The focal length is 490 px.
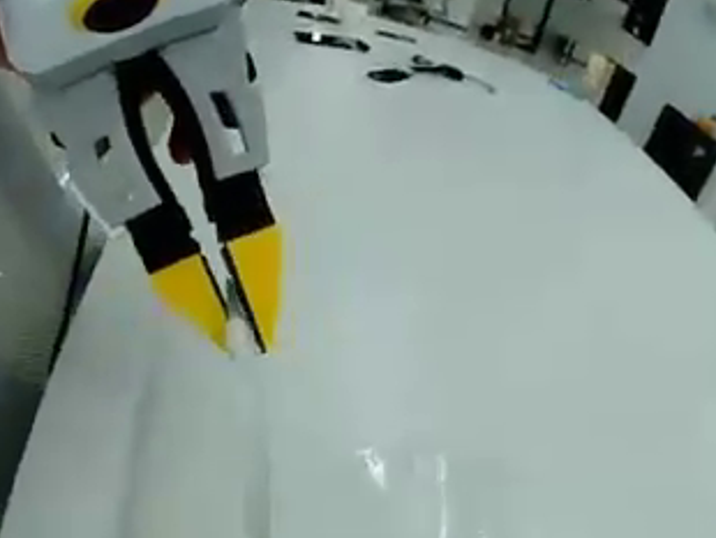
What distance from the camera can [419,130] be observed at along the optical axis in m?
0.703

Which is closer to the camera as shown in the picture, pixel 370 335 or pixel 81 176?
pixel 81 176

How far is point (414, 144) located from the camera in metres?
0.653

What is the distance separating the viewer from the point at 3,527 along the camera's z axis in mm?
167

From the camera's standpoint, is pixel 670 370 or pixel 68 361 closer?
pixel 68 361

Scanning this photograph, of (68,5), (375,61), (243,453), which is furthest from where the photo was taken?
(375,61)

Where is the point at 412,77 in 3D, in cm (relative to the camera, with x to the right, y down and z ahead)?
(12.3, -39.0, 94.1)

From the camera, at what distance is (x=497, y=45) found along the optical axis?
5.551 metres

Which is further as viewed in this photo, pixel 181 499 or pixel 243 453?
pixel 243 453

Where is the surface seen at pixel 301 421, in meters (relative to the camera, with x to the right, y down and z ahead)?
(-0.032, 0.089, 0.276)

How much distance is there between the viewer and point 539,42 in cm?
554.3

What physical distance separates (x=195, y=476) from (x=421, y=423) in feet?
0.480

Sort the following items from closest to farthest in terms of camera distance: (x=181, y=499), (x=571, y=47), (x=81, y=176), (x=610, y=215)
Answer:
1. (x=81, y=176)
2. (x=181, y=499)
3. (x=610, y=215)
4. (x=571, y=47)

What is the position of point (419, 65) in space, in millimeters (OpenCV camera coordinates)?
(147, -440, 995)

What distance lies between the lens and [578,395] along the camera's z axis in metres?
0.372

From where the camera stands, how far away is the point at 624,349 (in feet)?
1.474

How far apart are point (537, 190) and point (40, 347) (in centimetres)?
64.1

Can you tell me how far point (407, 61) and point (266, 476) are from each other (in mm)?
1037

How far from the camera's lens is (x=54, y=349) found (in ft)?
0.905

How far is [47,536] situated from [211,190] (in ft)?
0.600

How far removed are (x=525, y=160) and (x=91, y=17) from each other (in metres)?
0.742

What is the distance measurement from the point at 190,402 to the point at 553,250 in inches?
17.59

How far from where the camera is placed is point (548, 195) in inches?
26.66
